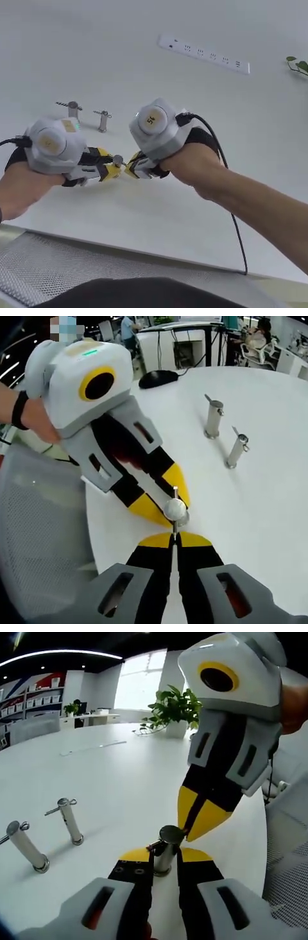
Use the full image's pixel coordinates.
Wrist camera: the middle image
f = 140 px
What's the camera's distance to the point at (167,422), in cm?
24.0
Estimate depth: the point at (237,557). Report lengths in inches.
4.7
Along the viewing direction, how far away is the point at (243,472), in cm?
16.7
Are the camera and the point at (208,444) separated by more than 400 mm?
no
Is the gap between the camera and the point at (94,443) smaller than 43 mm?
no
